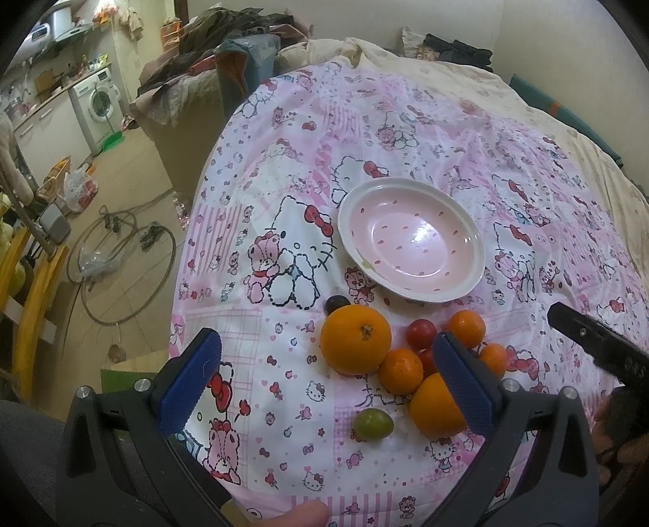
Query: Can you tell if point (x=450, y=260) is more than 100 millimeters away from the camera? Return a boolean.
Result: True
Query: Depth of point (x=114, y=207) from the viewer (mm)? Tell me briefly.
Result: It's roughly 1018 millimeters from the lens.
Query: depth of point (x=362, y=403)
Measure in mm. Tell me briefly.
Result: Maybe 190 millimeters.
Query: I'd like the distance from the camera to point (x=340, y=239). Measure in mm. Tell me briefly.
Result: About 274 millimeters.
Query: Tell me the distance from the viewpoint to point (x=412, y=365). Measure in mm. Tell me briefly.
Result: That's 192 millimeters.
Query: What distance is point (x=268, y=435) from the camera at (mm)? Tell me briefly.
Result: 161 millimeters, roughly.
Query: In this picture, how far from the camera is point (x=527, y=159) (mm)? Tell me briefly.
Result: Roughly 456 millimeters from the viewpoint.
